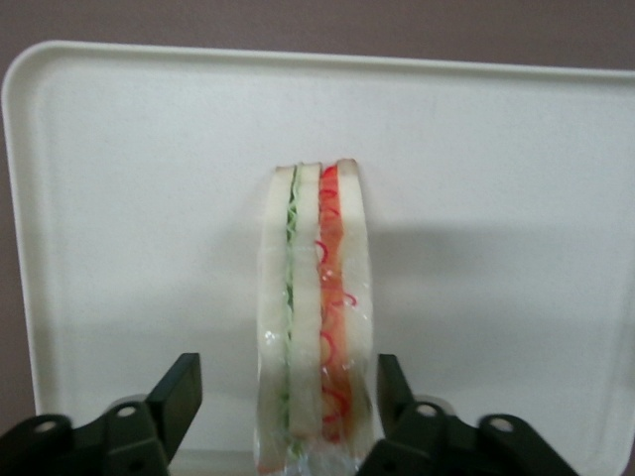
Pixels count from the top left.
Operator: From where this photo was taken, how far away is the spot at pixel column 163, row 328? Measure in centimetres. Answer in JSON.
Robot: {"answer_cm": 23.9}
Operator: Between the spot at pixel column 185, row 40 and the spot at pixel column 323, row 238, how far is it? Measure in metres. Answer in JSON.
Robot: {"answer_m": 0.139}
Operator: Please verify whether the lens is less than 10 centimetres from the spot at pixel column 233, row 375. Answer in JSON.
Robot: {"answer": false}
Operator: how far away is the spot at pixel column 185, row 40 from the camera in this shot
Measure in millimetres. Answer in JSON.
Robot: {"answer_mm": 208}
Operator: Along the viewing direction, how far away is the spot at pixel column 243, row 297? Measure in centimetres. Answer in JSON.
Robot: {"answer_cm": 23.6}
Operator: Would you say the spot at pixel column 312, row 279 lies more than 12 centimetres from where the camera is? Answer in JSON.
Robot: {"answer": true}
